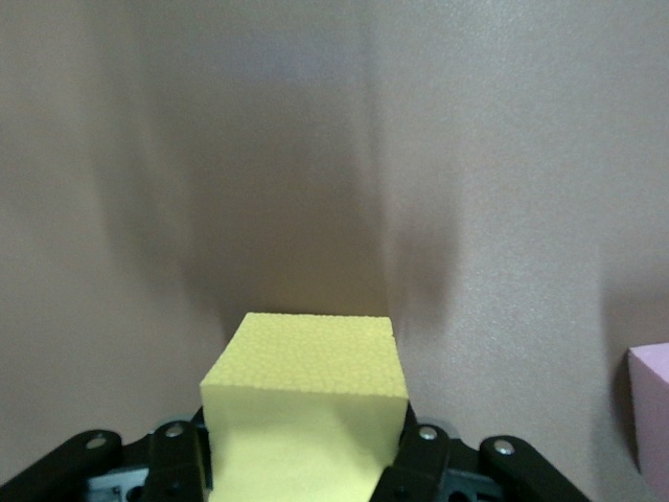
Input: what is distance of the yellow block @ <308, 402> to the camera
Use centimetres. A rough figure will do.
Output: 11 centimetres
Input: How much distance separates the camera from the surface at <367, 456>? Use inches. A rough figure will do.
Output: 5 inches
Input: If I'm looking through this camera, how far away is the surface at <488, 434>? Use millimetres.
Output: 172 millimetres
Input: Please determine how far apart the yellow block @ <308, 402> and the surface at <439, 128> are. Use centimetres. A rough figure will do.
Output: 10 centimetres
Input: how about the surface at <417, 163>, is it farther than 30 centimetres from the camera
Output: Nope
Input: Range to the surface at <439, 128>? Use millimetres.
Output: 146 millimetres
